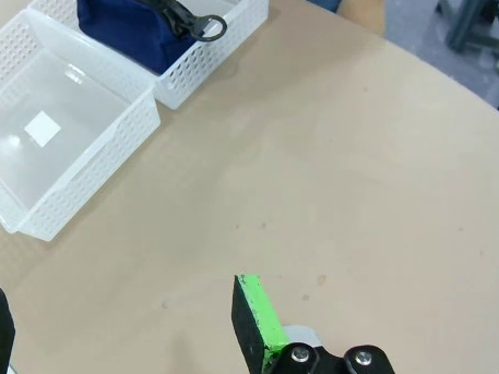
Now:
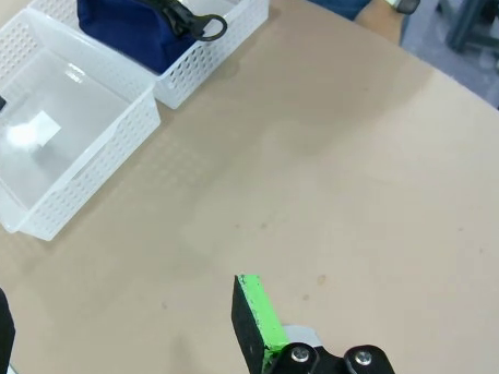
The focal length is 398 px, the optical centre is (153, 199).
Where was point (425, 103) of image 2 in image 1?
[424, 103]
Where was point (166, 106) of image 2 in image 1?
[166, 106]
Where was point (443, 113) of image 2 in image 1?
[443, 114]
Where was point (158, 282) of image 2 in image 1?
[158, 283]
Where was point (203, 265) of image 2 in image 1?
[203, 265]
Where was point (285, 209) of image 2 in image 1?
[284, 210]
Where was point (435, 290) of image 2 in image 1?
[434, 290]
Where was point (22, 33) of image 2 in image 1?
[22, 33]
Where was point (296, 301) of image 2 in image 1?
[295, 301]
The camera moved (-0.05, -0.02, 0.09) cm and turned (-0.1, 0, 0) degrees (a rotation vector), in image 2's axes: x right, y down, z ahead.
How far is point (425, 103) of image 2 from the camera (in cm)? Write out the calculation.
Same point in image 1: (424, 103)
Lens distortion: too large to triangulate
Depth by eye ≈ 37.2 cm
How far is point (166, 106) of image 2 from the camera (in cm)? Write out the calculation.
Same point in image 1: (166, 106)
Lens distortion: small
Without the rotation = (166, 106) rotated by (0.1, 0, 0) degrees = (166, 105)
Disparity in y = 105 - 106 = -1 px, too small to triangulate
Depth by eye ≈ 47.3 cm
